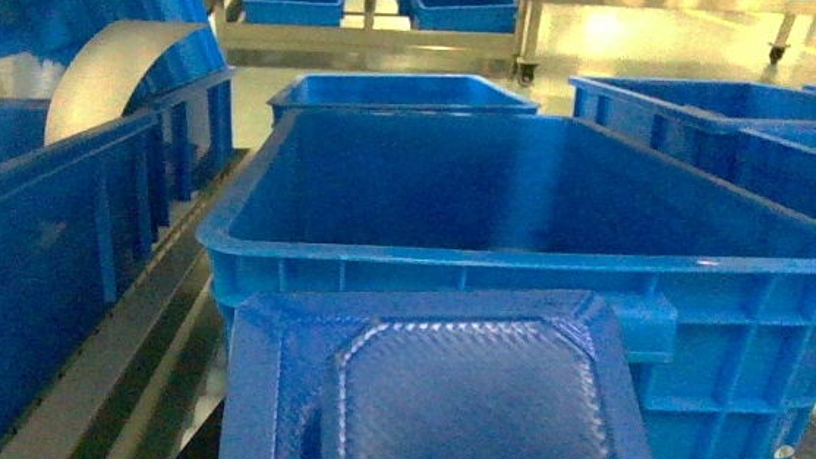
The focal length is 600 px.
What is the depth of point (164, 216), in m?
0.683
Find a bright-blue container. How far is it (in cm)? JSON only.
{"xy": [544, 176], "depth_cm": 65.6}
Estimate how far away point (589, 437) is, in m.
0.062
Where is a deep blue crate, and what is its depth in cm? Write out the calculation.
Pixel: (469, 368)
Endpoints: (221, 443), (645, 443)
Size in pixels = 645 - 221 = 424 px
Physical size ≈ 4.5 cm
Distance from the camera = focal length × physical size / size in pixels = 600 × 4.5 / 424 = 6.4 cm
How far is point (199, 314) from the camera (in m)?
0.570
